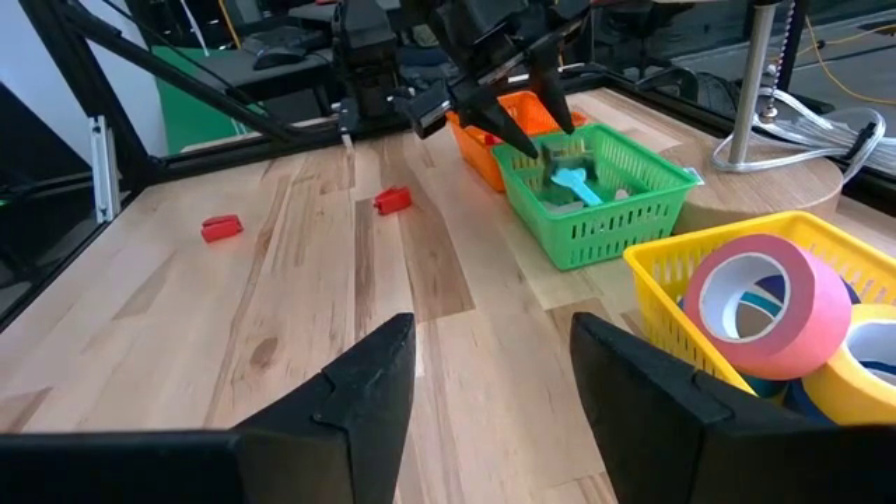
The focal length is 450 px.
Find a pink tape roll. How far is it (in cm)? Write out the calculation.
Pixel: (788, 350)
Edge pixels: (717, 251), (825, 360)
Size in pixels = sqrt((825 - 717)^2 + (360 - 251)^2) = 153 px
Actual size: about 6.3 cm
Depth = focal length * actual size / size in pixels = 450 * 6.3 / 153 = 18.5 cm
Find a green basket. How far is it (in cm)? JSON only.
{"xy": [585, 235], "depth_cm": 32.2}
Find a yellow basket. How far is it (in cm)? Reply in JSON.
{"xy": [664, 259], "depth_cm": 26.2}
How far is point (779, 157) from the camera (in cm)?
36.3
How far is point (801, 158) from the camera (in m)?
0.356
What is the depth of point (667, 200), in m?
0.317
